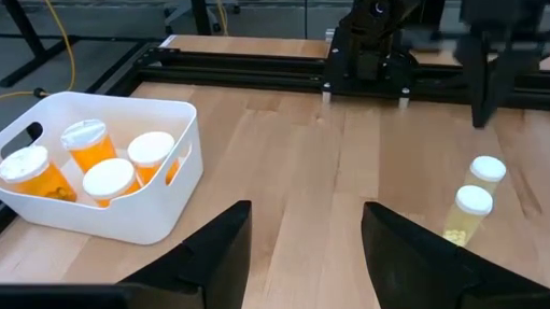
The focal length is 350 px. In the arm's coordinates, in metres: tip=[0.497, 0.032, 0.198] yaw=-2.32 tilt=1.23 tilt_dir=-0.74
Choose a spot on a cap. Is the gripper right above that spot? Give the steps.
Cap: at (473, 197)
Spot straight below the gripper: below the image
Gap right in the image ≈ 0.146 m
Gap up in the image ≈ 0.128 m
Image right, in the arm's axes = (cos(yaw), sin(yaw)) = (cos(-2.32), sin(-2.32)) = (-0.681, -0.732)
Image up, in the arm's axes = (-sin(yaw), cos(yaw)) = (0.732, -0.681)
Move = gap right * image right + gap up * image up = 0.146 * (-0.681, -0.732) + 0.128 * (0.732, -0.681) = (-0.006, -0.194) m
Goal = tip + move = (0.497, 0.032) + (-0.006, -0.194) = (0.491, -0.162) m
Length of the move = sqrt((-0.006)^2 + (-0.194)^2) = 0.194 m
Lined up (within 0.02 m)? 0.194 >= 0.02, so no
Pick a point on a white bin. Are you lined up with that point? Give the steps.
White bin: at (138, 220)
Spot straight below the gripper: below the image
Gap right in the image ≈ -0.141 m
Gap up in the image ≈ 0.134 m
Image right, in the arm's axes = (cos(yaw), sin(yaw)) = (cos(-2.32), sin(-2.32)) = (-0.681, -0.732)
Image up, in the arm's axes = (-sin(yaw), cos(yaw)) = (0.732, -0.681)
Move = gap right * image right + gap up * image up = -0.141 * (-0.681, -0.732) + 0.134 * (0.732, -0.681) = (0.194, 0.012) m
Goal = tip + move = (0.497, 0.032) + (0.194, 0.012) = (0.691, 0.044) m
Length of the move = sqrt(0.194^2 + 0.012^2) = 0.194 m
Lined up (within 0.02 m)? 0.194 >= 0.02, so no
